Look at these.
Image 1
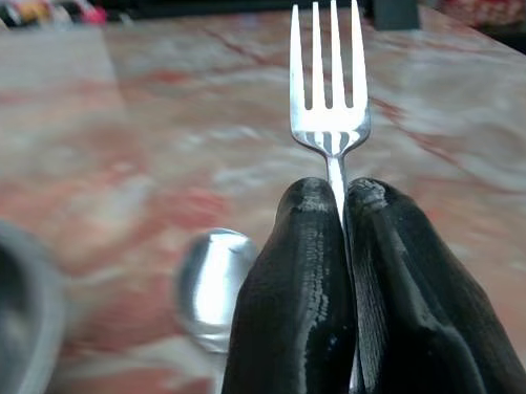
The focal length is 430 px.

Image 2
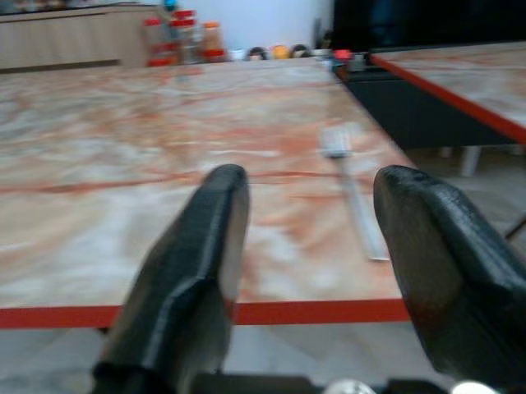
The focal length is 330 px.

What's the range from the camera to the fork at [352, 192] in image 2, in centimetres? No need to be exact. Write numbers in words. Thirty centimetres
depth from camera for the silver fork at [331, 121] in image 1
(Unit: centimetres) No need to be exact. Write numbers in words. Twelve centimetres
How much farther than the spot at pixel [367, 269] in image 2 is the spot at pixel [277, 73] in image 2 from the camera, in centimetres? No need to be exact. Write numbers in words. Sixty-two centimetres
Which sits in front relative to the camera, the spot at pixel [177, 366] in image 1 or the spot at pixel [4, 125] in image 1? The spot at pixel [177, 366] in image 1
